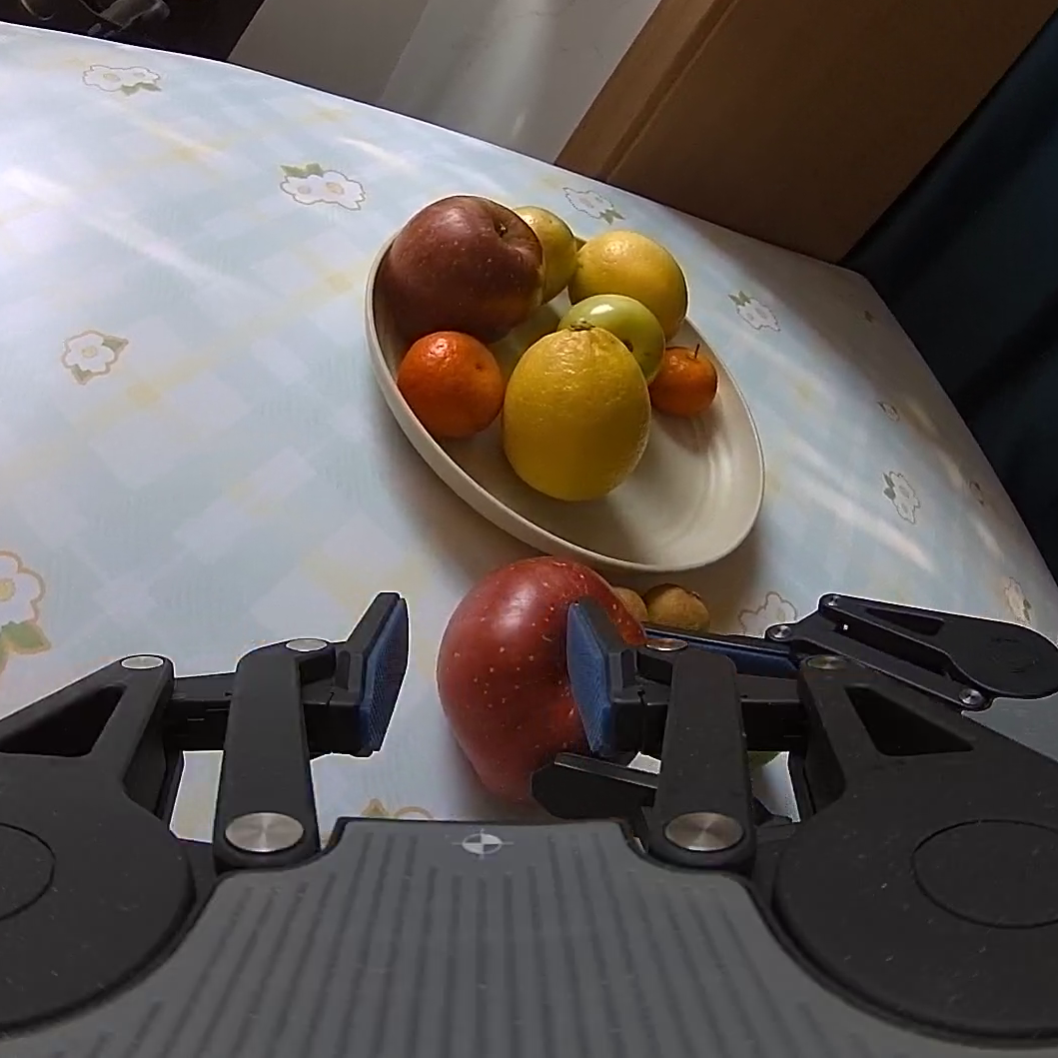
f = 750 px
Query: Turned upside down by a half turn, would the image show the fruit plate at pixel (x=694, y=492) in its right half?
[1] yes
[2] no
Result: [2]
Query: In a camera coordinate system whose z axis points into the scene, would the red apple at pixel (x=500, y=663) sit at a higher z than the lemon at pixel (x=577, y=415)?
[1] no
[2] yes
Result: [1]
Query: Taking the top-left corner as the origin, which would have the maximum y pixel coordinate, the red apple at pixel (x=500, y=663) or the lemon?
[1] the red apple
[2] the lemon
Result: [1]
